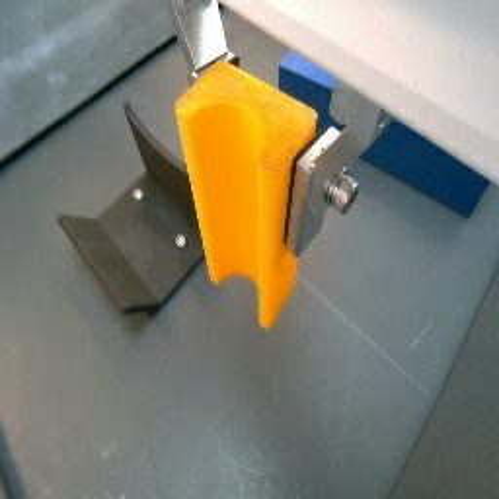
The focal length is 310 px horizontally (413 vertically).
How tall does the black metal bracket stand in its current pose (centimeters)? 6 cm
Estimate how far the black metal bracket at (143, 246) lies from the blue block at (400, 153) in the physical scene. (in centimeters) 27 cm
